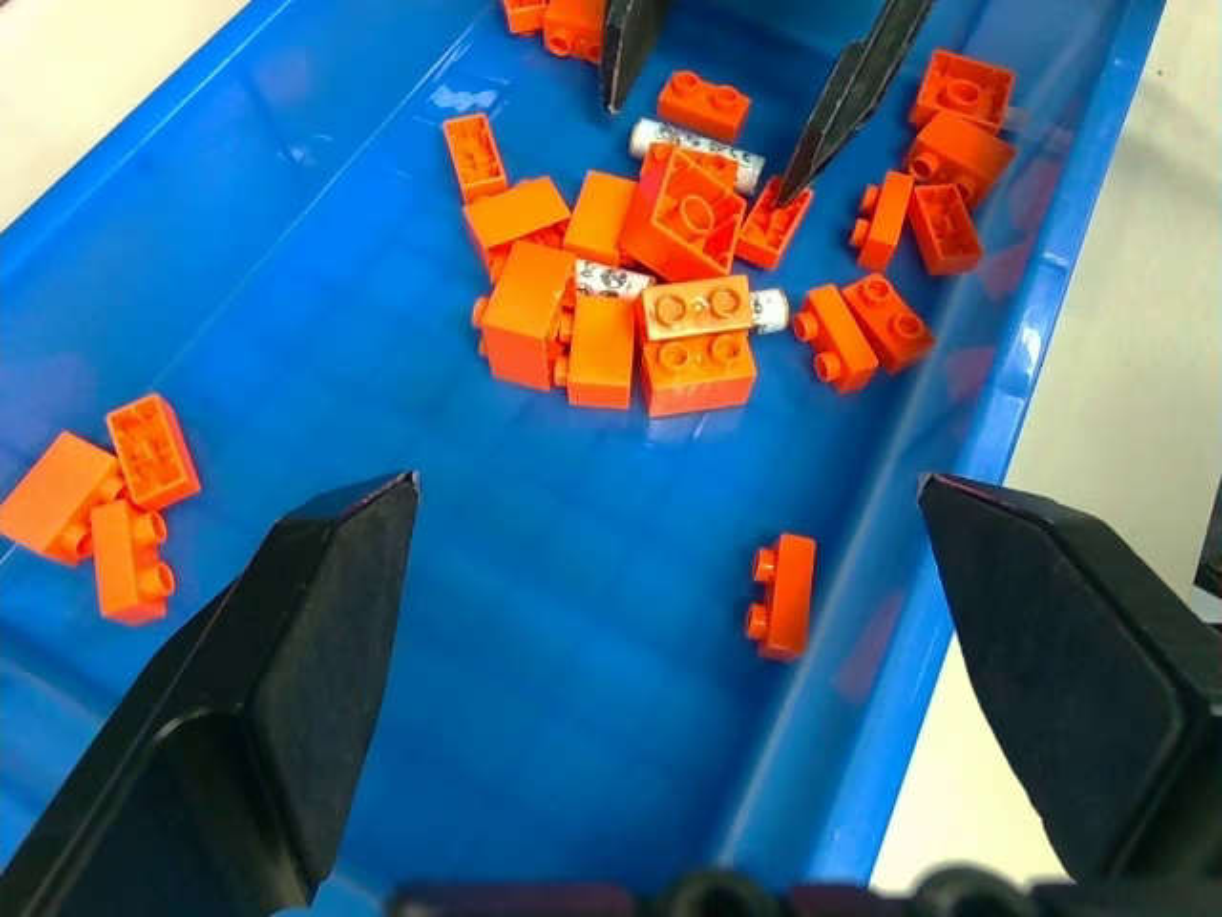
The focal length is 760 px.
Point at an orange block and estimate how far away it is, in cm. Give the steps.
Location: (44, 514)
Edge pixels: (34, 552), (90, 443)
Size in the image = sqrt((90 - 34)^2 + (552 - 443)^2) = 123 px
Actual size: about 3.0 cm
Depth = focal length * actual size / size in the image = 760 * 3.0 / 123 = 18.5 cm
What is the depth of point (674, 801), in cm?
18.1
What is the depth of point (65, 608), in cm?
19.4
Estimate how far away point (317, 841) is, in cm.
6.9
